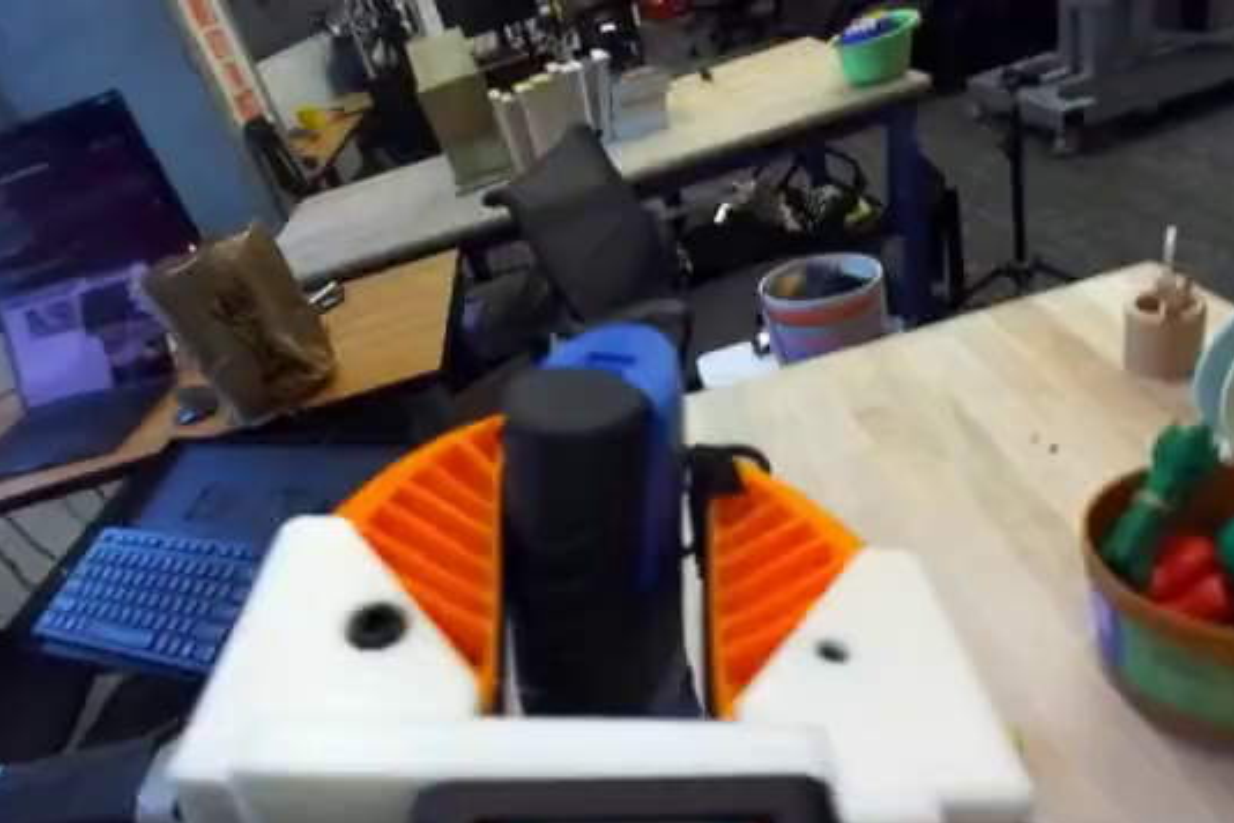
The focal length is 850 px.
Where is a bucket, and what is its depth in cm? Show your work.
Position in the image: (828, 322)
Edge pixels: (766, 317), (884, 288)
Span in the image = √((884 - 766)² + (317 - 288)²) = 122 px
Real span ≈ 14.5 cm
Distance from the camera = focal length × real span / span in the image = 850 × 14.5 / 122 = 101.0 cm
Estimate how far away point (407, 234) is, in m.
2.223
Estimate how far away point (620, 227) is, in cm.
184.4
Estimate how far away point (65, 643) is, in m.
0.844
